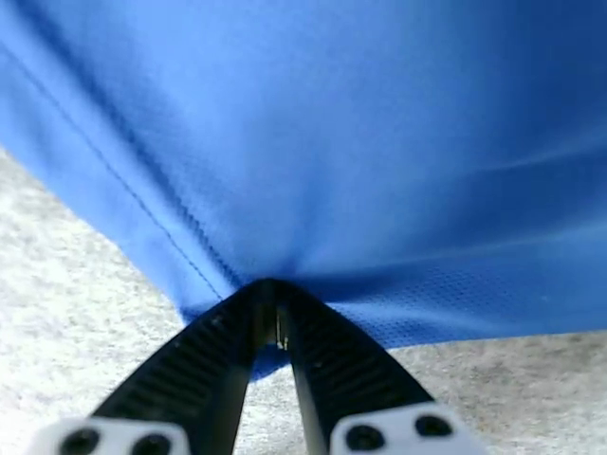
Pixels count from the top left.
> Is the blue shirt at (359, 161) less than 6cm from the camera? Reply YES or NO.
NO
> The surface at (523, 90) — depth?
roughly 8.0cm
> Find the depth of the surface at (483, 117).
roughly 8.5cm
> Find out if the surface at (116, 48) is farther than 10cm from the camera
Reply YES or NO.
NO
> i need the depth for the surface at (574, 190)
roughly 9.3cm
